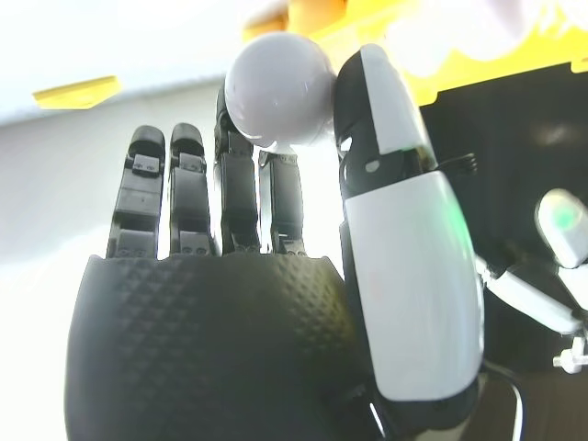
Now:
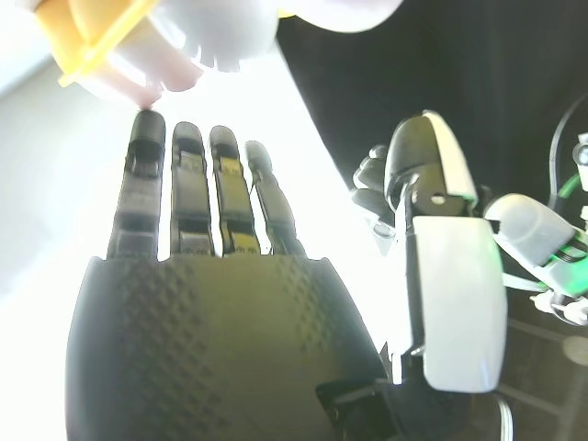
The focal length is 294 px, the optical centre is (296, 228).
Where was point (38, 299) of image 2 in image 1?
[53, 270]
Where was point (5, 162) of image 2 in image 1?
[94, 139]
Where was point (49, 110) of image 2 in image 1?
[147, 114]
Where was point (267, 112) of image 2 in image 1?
[312, 175]
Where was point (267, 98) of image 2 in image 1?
[315, 165]
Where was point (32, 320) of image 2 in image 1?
[35, 290]
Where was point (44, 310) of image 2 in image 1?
[52, 285]
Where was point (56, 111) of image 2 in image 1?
[152, 117]
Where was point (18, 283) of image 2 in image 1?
[44, 247]
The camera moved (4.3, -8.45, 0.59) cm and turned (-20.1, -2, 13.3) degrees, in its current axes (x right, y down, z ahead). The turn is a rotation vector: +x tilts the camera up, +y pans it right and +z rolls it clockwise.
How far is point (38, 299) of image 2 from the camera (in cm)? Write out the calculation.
In image 1: (53, 270)
Lens distortion: too large to triangulate
Depth ~ 31.2 cm
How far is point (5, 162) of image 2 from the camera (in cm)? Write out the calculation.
In image 1: (94, 139)
Lens distortion: too large to triangulate
Depth ~ 27.3 cm
